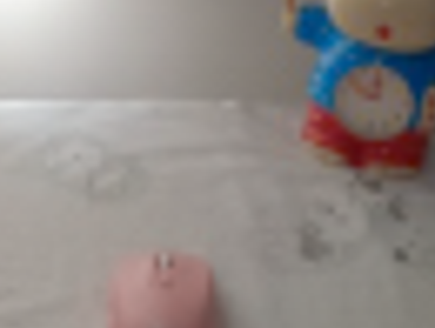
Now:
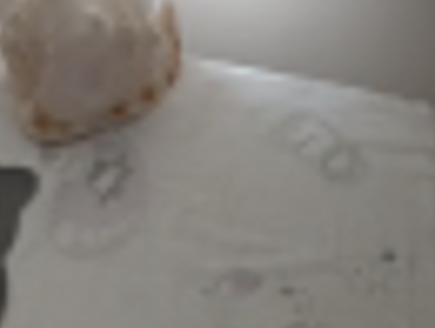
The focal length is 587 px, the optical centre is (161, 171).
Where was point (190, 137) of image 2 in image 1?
out of view
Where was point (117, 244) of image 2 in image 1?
out of view
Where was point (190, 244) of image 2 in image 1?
out of view
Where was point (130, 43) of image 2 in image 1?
out of view
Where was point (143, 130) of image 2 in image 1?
out of view
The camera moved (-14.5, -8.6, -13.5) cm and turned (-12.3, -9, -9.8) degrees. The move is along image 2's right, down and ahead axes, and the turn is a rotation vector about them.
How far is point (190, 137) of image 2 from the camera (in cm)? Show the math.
In image 1: out of view, so can't triangulate
Depth by eye ≈ 60.8 cm
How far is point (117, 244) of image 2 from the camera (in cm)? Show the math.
In image 1: out of view, so can't triangulate
Depth by eye ≈ 51.0 cm
